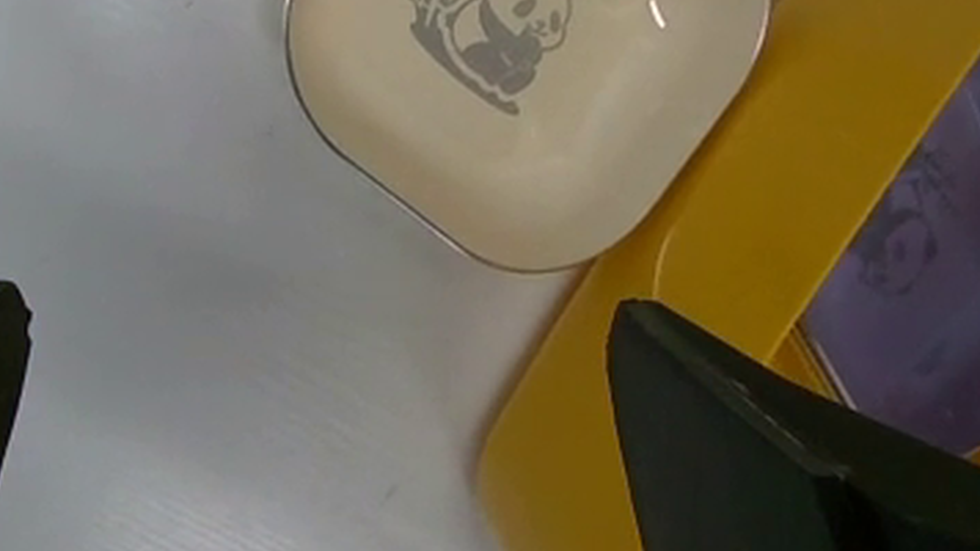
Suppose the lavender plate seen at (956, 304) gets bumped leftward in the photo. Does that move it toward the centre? Yes.
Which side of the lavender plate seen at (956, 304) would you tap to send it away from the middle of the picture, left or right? Left.
